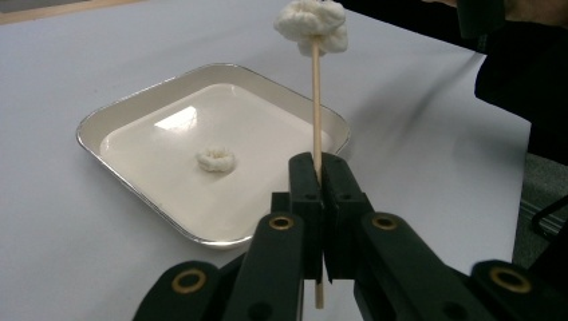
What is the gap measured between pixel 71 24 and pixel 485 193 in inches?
17.82

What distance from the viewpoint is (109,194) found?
0.581 ft

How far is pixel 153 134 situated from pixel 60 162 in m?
0.06

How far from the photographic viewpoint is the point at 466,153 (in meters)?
0.25

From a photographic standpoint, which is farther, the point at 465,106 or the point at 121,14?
the point at 121,14

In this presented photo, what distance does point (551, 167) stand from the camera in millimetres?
1197

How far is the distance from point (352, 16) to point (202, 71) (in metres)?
0.33

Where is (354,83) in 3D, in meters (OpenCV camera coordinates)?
(0.076, -0.084, 0.316)

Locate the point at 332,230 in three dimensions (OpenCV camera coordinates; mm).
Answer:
(13, 19, 78)

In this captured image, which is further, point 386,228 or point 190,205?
point 190,205

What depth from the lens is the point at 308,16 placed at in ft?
0.40

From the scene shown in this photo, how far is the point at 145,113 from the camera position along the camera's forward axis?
22.9cm

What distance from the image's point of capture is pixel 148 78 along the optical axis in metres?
0.27

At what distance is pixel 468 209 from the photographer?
20.4 cm

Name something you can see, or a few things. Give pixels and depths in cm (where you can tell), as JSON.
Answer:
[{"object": "thin wooden skewer", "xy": [316, 106]}, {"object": "tray", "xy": [94, 126], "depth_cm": 19.9}]

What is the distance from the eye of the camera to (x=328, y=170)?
9.3cm

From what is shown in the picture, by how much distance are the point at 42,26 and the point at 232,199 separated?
32.7cm

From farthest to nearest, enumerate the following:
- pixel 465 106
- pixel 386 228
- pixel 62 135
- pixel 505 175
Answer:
1. pixel 465 106
2. pixel 505 175
3. pixel 62 135
4. pixel 386 228
